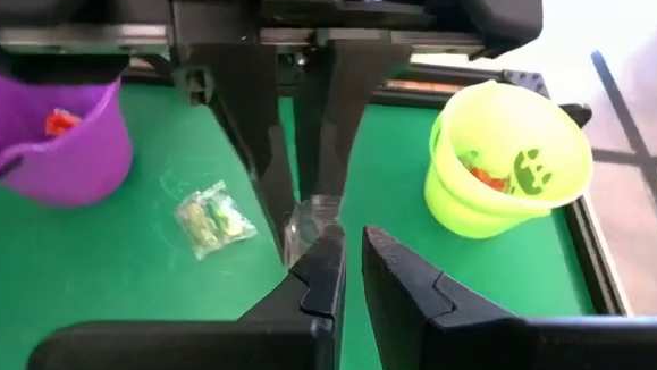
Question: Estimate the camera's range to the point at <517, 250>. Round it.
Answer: 42 centimetres

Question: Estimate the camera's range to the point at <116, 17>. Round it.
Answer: 11 centimetres

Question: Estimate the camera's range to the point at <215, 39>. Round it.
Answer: 10 centimetres

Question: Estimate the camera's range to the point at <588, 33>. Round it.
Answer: 211 centimetres

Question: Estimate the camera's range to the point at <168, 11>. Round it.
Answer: 12 centimetres

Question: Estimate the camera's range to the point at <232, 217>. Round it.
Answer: 40 centimetres

